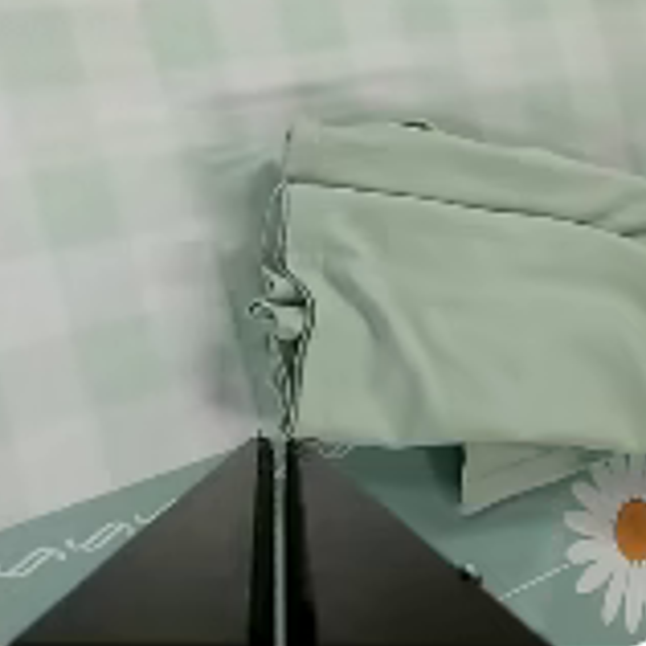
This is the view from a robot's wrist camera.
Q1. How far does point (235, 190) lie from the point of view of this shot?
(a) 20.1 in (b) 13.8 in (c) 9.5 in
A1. (a) 20.1 in

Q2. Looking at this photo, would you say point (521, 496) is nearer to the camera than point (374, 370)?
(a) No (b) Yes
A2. (a) No

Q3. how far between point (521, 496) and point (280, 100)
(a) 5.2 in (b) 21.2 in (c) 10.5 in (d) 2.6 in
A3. (c) 10.5 in

